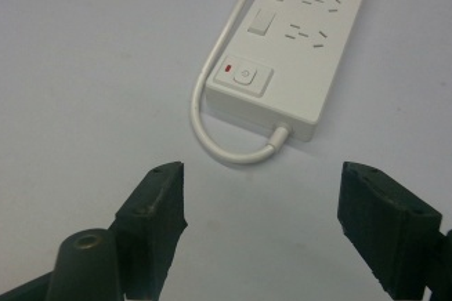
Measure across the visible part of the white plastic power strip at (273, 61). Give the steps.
Physical size ≈ 8.5 cm
Opposite edges: (227, 45), (332, 82)
Size in the image = √((332 − 227)² + (82 − 45)²) = 111 px
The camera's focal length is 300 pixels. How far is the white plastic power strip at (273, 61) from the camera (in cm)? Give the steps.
Distance from the camera = focal length × physical size ÷ size in the image = 300 × 8.5 ÷ 111 = 23.0 cm
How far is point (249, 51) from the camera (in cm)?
23.0
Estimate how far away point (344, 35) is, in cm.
23.8
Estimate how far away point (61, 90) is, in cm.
24.4
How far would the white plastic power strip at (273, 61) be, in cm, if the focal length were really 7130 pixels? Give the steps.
Distance from the camera = focal length × physical size ÷ size in the image = 7130 × 8.5 ÷ 111 = 546.0 cm
